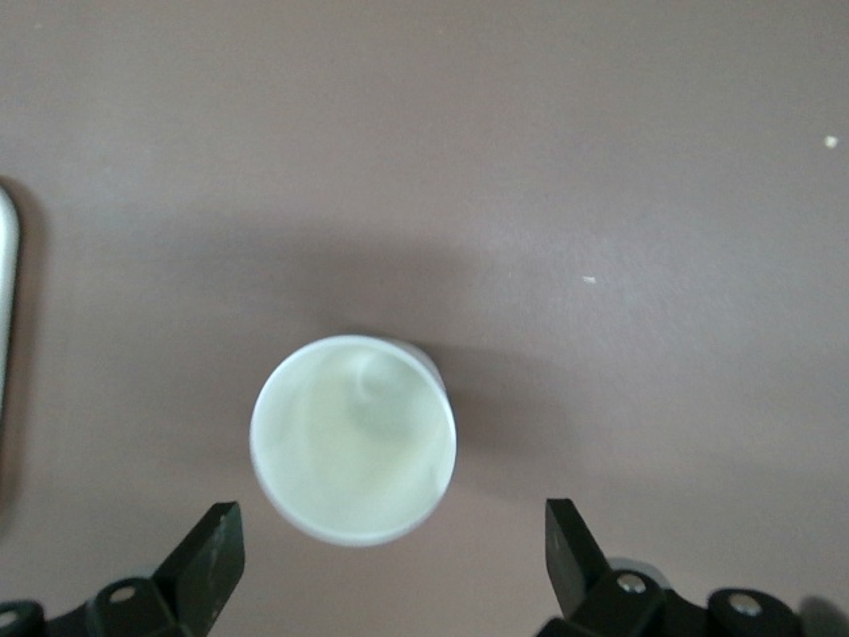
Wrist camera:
How far apart are the jaw tips and the cup?
A: 5.8 centimetres B: 39.8 centimetres C: 21.0 centimetres D: 11.0 centimetres
=> D: 11.0 centimetres
